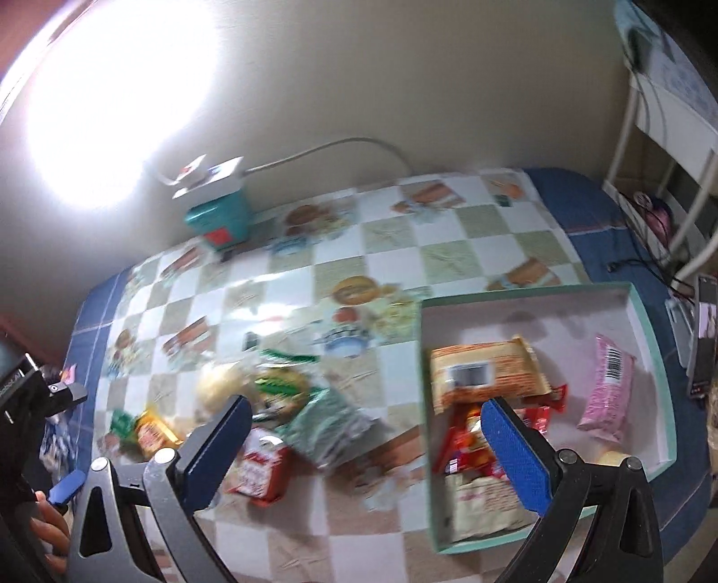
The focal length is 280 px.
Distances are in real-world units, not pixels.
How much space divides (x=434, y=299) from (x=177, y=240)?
49.5cm

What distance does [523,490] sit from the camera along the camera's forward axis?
65mm

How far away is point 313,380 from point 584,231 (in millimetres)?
434

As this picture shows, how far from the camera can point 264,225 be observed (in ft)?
1.364

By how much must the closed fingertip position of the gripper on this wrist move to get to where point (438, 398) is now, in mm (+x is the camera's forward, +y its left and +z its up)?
(89, -61, -32)

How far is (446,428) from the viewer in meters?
0.224

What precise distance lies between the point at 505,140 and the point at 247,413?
0.510m

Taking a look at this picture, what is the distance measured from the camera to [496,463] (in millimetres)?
186

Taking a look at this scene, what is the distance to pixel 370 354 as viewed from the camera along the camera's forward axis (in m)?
0.279

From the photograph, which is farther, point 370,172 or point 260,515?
point 370,172

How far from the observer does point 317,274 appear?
0.342 meters

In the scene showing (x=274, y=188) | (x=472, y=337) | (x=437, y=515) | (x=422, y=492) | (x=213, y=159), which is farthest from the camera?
(x=274, y=188)

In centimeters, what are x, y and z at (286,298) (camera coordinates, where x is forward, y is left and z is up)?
(33.2, 9.6, 2.2)

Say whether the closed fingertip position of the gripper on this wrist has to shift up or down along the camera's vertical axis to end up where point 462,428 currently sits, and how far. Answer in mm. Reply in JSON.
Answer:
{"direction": "down", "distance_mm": 60}

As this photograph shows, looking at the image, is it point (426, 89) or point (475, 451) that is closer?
point (475, 451)

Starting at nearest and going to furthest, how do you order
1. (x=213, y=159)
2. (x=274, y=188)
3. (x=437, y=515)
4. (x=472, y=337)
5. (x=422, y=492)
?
(x=437, y=515) < (x=422, y=492) < (x=472, y=337) < (x=213, y=159) < (x=274, y=188)

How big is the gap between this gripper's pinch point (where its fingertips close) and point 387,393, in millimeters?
134

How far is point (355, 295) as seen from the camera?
1.038ft

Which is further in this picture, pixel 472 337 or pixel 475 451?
pixel 472 337

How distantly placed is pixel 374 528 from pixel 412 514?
3.7 centimetres

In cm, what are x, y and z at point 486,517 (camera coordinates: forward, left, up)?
(16.5, -10.0, -16.5)

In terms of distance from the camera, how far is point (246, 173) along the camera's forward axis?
1.036 ft

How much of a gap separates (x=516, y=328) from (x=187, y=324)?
0.426m

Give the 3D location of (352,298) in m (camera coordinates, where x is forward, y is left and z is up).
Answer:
(0.316, 0.014, 0.021)

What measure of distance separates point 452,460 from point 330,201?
1.263 feet

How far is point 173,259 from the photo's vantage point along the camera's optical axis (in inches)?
16.87

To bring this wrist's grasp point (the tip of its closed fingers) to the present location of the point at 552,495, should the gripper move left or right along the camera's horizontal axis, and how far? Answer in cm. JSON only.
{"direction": "right", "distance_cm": 5.0}
